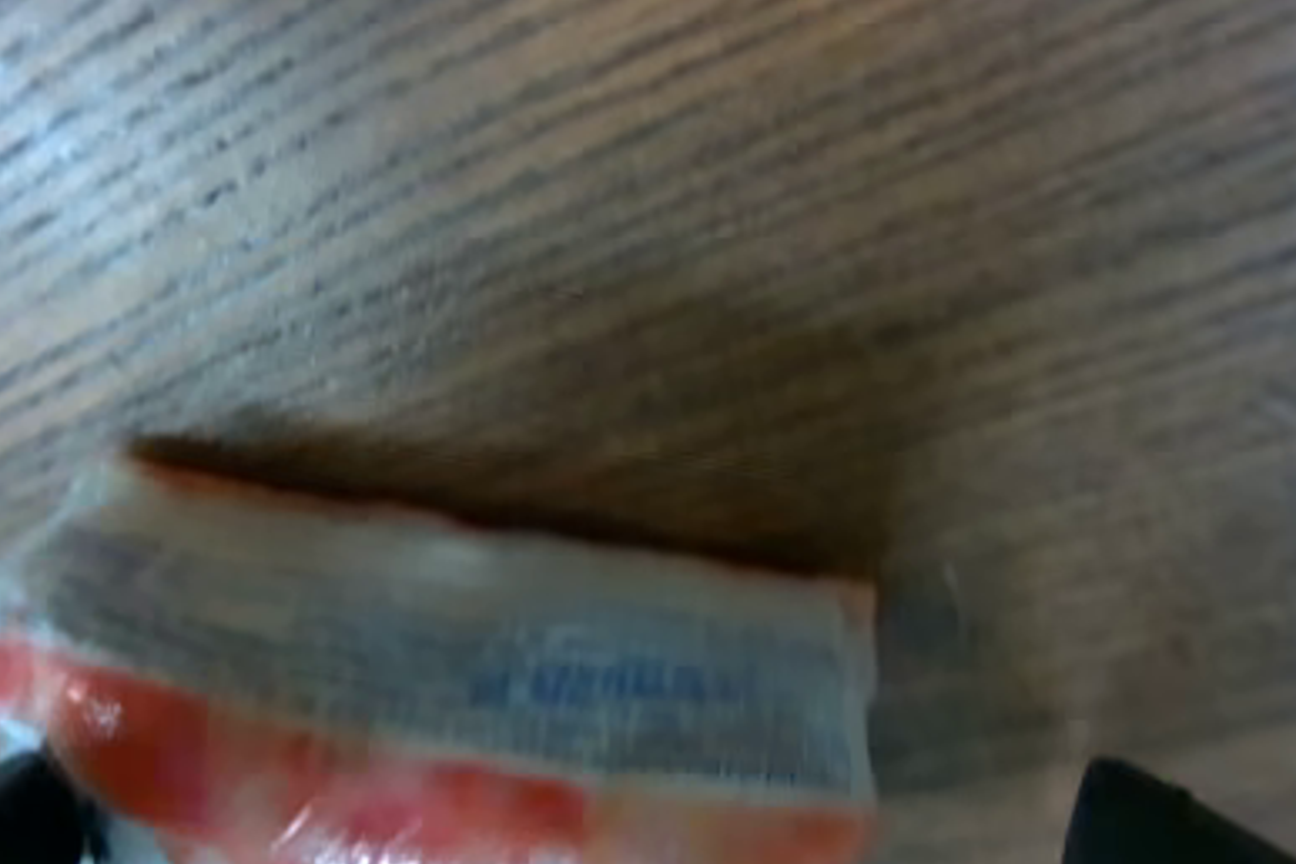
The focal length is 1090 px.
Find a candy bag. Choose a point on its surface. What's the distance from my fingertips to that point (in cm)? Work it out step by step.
Where the fingertips would meet: at (570, 807), depth ≈ 9.5 cm
Candy bag: at (460, 751), depth ≈ 7.7 cm
Ahead = object depth - fingertip depth = 7.7 - 9.5 = -1.8 cm
Right of the fingertips ≈ -0.8 cm
Down from the fingertips ≈ -1.0 cm
Straight-line distance = √(ahead² + right² + down²) = √((-1.8)² + (-0.8)² + (-1.0)²) = 2.2 cm
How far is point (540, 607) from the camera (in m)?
0.09
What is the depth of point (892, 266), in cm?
8.4
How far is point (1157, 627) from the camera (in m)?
0.09
